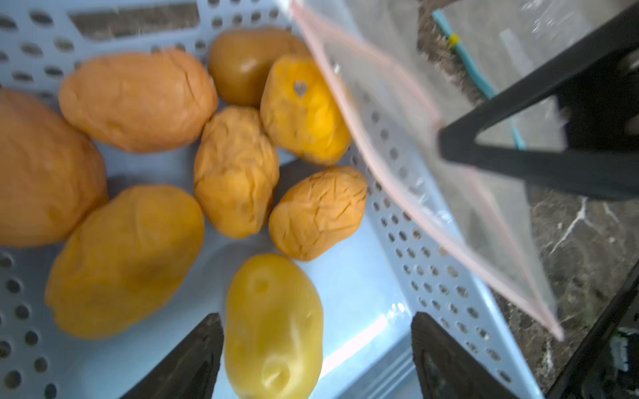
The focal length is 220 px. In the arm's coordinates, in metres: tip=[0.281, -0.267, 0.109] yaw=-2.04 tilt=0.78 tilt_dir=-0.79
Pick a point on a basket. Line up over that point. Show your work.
Basket: at (415, 258)
Spot straight below the gripper: (294, 305)
Gap right in the image ≈ 0.100 m
Gap up in the image ≈ 0.026 m
Image right, in the arm's axes = (cos(yaw), sin(yaw)) = (cos(-2.04), sin(-2.04)) = (-0.452, -0.892)
Image up, in the arm's axes = (-sin(yaw), cos(yaw)) = (0.892, -0.452)
Move = gap right · image right + gap up · image up = 0.100 · (-0.452, -0.892) + 0.026 · (0.892, -0.452) = (-0.022, -0.101) m
Goal = tip + move = (0.281, -0.267) + (-0.022, -0.101) = (0.259, -0.368) m
Length of the move = √((-0.022)² + (-0.101)²) = 0.103 m
Lined up already (within 0.02 m)? 0.103 ≥ 0.02, so no
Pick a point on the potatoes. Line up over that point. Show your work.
Potatoes: at (138, 100)
Spot straight below the gripper: (294, 305)
Gap right in the image ≈ -0.098 m
Gap up in the image ≈ 0.113 m
Image right, in the arm's axes = (cos(yaw), sin(yaw)) = (cos(-2.04), sin(-2.04)) = (-0.452, -0.892)
Image up, in the arm's axes = (-sin(yaw), cos(yaw)) = (0.892, -0.452)
Move = gap right · image right + gap up · image up = -0.098 · (-0.452, -0.892) + 0.113 · (0.892, -0.452) = (0.145, 0.036) m
Goal = tip + move = (0.281, -0.267) + (0.145, 0.036) = (0.426, -0.231) m
Length of the move = √(0.145² + 0.036²) = 0.149 m
Lined up already (within 0.02 m)? 0.149 ≥ 0.02, so no
